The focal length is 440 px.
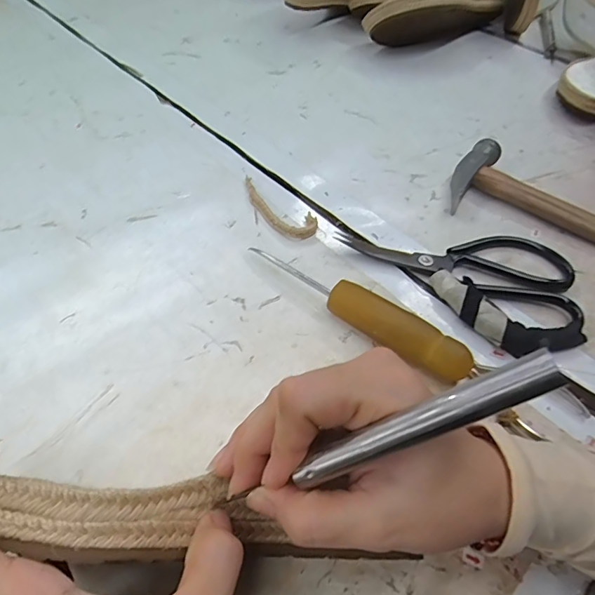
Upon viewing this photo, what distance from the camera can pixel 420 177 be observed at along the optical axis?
0.43m

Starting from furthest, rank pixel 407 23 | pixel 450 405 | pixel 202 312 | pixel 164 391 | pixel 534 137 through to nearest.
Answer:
pixel 407 23, pixel 534 137, pixel 202 312, pixel 164 391, pixel 450 405

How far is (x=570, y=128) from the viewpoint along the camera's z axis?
487 millimetres

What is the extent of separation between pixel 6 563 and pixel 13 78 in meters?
0.53

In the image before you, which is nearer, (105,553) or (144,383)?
(105,553)

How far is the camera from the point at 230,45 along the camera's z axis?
1.862ft

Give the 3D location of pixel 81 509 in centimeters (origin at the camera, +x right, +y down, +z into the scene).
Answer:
(-8.1, 8.0, 16.7)

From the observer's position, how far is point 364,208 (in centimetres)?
40.4

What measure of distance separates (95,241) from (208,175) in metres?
0.12

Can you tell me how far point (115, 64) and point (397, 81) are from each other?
340 mm

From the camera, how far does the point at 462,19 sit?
0.56 metres

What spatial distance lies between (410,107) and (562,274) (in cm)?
25.5

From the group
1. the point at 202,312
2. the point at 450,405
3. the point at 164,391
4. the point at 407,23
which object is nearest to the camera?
the point at 450,405

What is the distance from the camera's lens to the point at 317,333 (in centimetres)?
32.2

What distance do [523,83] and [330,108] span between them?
0.24m

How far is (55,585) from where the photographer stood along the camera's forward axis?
0.15 metres

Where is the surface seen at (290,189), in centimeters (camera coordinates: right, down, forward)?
(-0.6, -10.1, 41.7)

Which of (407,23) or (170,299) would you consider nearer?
(170,299)

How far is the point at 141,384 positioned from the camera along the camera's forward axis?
288mm

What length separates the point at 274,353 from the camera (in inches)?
12.16

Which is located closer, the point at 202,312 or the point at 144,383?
the point at 144,383

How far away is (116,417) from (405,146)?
1.209 feet

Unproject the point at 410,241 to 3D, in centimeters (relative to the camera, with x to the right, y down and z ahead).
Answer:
(9.7, -4.9, 38.1)
